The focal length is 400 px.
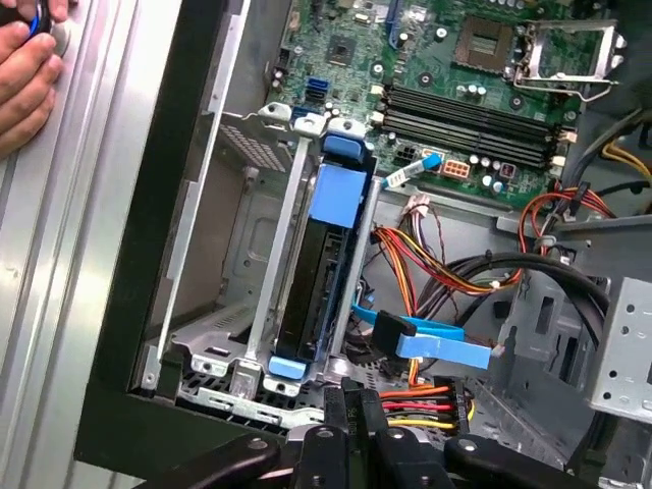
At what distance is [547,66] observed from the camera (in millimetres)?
322

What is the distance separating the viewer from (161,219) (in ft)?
0.572

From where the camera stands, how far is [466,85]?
0.326 meters

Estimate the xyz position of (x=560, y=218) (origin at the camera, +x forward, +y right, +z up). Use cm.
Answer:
(30.7, 18.0, 2.4)

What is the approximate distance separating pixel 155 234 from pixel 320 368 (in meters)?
0.100

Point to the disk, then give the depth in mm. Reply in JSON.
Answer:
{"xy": [314, 280], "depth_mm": 193}

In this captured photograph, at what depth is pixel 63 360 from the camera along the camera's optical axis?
1.172 feet

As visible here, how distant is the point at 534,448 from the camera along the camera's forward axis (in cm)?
21.3

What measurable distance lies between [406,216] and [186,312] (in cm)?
18.2

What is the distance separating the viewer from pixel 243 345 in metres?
0.224

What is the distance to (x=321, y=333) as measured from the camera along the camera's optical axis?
0.196 m

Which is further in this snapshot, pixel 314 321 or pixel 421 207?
pixel 421 207

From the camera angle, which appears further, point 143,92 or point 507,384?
point 143,92

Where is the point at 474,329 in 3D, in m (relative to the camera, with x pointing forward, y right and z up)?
(0.341, 0.125, -0.068)

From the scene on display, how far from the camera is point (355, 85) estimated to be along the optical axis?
32.9cm

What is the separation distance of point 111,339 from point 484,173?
0.286 meters

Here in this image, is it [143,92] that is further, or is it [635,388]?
[143,92]

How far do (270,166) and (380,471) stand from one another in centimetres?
25.6
